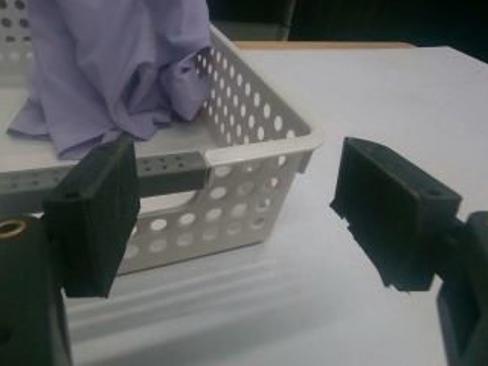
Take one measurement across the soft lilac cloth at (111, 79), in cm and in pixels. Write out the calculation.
True size ≈ 14.7 cm
Endpoints: (28, 79), (208, 79)
Size in the image = 208 - 28 = 180 px
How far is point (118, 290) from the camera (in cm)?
17.9
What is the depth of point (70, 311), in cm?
16.7
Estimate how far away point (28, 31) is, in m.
0.32
